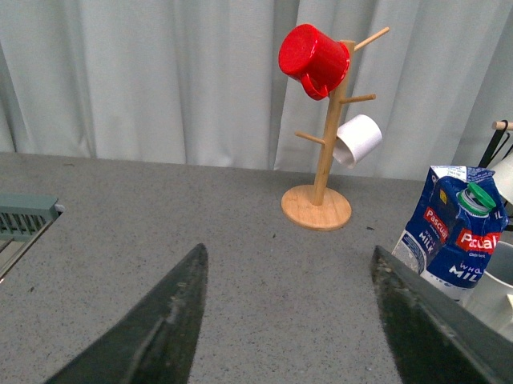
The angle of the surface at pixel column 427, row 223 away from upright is 0 deg.
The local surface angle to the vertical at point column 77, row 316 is 90 deg.
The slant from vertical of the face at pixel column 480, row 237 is 37 deg.
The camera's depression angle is 33 deg.
